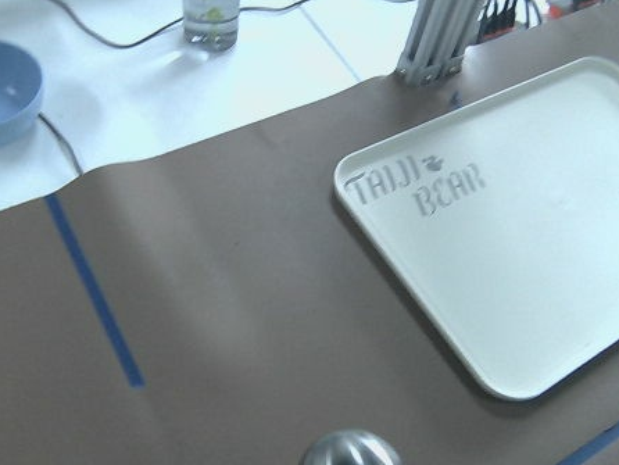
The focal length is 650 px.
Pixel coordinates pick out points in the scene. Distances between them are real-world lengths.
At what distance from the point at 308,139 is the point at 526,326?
253 mm

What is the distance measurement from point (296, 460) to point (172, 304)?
0.491 feet

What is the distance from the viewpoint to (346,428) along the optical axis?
0.453m

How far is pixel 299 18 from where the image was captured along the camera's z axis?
88.9 centimetres

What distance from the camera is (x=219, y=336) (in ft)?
1.579

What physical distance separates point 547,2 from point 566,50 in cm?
22.4

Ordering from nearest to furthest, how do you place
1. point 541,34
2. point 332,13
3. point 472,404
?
point 472,404
point 541,34
point 332,13

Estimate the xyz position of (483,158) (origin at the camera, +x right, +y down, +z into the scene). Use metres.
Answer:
(0.164, -0.069, 0.615)

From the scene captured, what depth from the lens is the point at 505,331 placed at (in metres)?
0.513

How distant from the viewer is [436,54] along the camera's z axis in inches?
25.02

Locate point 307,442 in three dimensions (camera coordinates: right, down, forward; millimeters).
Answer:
(-1, 147, 445)

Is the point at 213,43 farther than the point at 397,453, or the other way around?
the point at 213,43

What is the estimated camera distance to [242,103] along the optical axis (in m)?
0.789

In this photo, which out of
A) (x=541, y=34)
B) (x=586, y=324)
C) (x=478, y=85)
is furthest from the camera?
(x=541, y=34)

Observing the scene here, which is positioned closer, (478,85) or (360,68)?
(478,85)

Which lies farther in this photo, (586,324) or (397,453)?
(586,324)

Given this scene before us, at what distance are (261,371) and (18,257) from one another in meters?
0.208

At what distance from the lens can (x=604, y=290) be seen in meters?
0.548

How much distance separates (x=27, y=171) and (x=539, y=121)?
541 millimetres

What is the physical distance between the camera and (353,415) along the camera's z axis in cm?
46.0

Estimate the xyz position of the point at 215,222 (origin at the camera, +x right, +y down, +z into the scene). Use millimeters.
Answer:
(-78, -8, 538)

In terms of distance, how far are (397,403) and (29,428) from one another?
256 millimetres

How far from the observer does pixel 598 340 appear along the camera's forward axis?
51.8 centimetres
